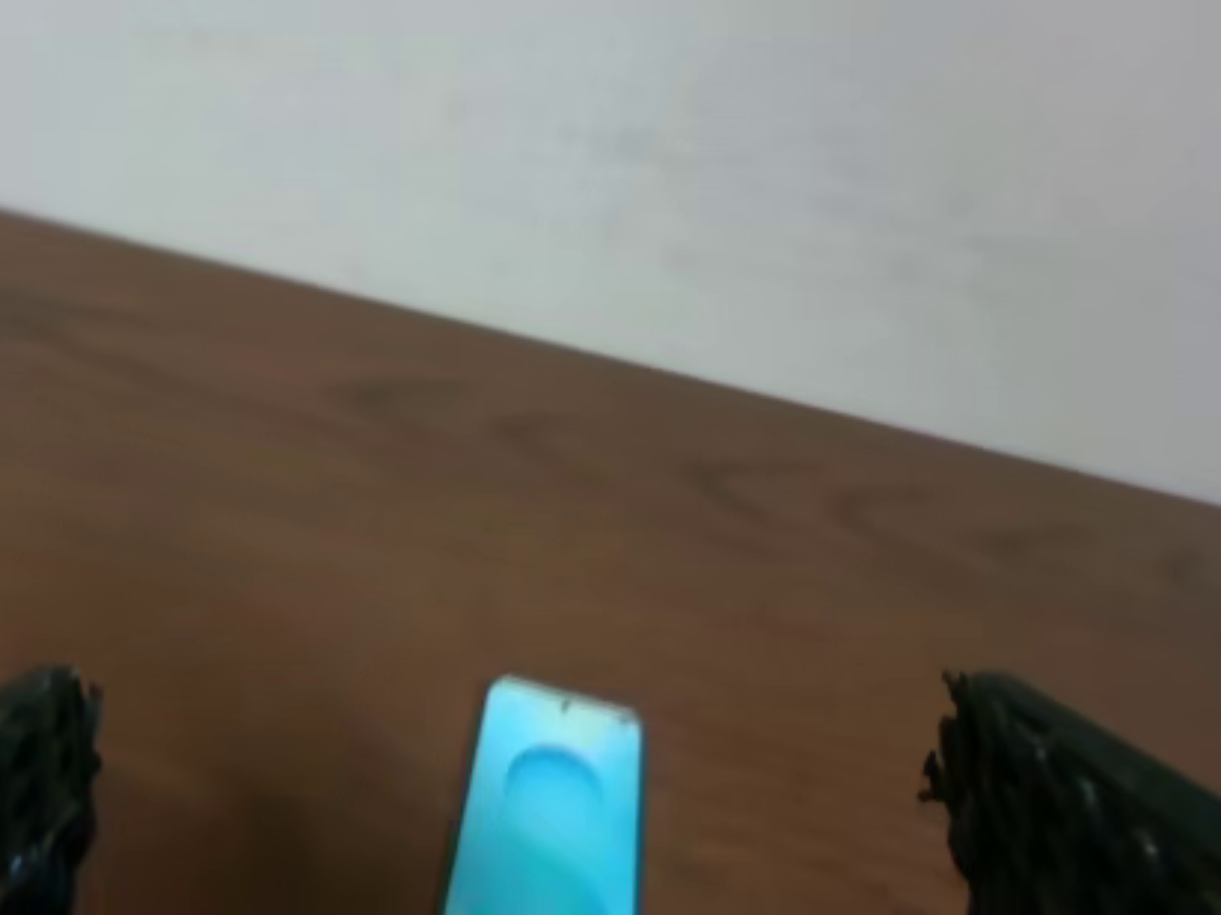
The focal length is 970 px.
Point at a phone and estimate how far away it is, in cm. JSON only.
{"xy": [545, 860], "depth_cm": 34.5}
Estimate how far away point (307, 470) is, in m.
0.48
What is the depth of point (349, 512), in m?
0.47
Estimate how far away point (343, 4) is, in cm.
52.4
